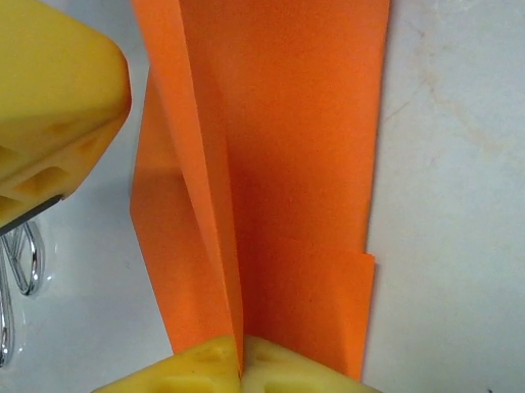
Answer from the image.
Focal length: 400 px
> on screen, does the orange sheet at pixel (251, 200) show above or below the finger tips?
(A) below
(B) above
B
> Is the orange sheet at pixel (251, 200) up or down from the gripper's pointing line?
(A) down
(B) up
B
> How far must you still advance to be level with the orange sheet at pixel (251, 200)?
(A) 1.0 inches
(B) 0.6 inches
A
